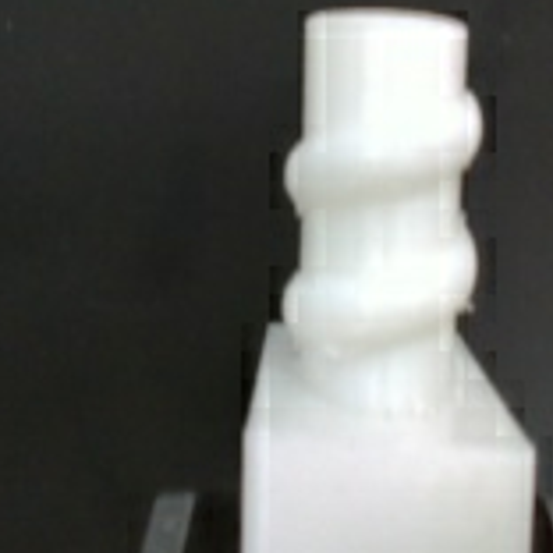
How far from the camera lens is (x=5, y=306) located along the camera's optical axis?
122 mm

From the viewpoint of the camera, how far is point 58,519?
0.127 m

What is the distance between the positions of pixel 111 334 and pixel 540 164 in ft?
0.309

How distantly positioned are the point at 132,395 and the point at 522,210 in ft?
0.286

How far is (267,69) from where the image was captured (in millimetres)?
116

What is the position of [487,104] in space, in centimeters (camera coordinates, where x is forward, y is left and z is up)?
(11.6, -4.5, 2.1)

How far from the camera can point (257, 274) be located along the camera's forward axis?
12.1cm

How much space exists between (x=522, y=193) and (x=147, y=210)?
8.0cm

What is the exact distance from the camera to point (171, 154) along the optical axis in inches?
4.66

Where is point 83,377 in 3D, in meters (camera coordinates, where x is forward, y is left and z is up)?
(0.123, 0.040, -0.012)

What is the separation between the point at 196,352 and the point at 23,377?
1.40 inches

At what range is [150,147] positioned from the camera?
11.8cm

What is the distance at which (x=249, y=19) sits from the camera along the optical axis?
0.115m

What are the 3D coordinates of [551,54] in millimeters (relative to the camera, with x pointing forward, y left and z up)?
(114, -59, 27)

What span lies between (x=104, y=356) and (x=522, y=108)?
9.4 cm

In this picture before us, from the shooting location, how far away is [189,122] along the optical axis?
0.118 metres

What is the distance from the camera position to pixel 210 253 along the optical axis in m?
0.120

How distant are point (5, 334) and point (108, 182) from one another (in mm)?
28
